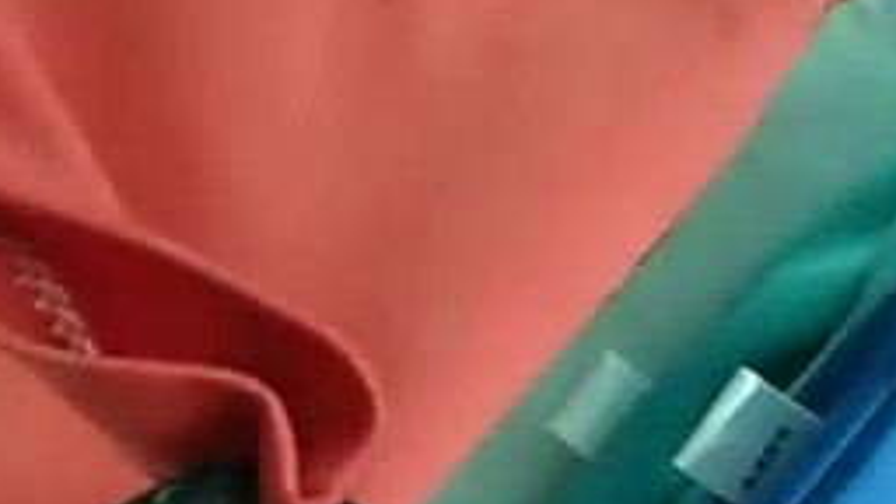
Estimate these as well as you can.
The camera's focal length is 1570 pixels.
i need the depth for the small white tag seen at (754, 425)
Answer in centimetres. About 17 centimetres.
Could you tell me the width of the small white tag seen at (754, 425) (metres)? I'd put it at 0.01 metres.
